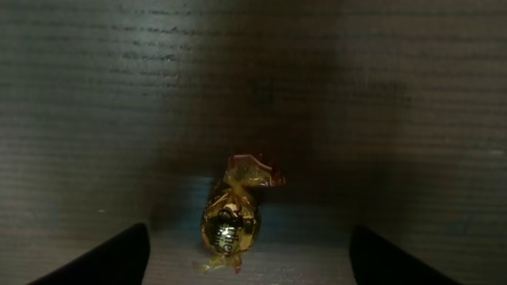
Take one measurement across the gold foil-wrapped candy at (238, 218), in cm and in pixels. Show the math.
Actual size ≈ 2.0 cm
Opposite edges: (207, 203), (258, 228)
Size in the image = √((258 − 207)² + (228 − 203)²) = 57 px
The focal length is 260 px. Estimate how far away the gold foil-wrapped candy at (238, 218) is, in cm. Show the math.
Distance from the camera = focal length × actual size ÷ size in the image = 260 × 2.0 ÷ 57 = 9.1 cm
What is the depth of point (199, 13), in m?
0.08
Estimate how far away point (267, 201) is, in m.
0.10
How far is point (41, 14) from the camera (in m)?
0.08
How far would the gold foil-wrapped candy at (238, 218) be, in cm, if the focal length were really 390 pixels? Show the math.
Distance from the camera = focal length × actual size ÷ size in the image = 390 × 2.0 ÷ 57 = 13.7 cm
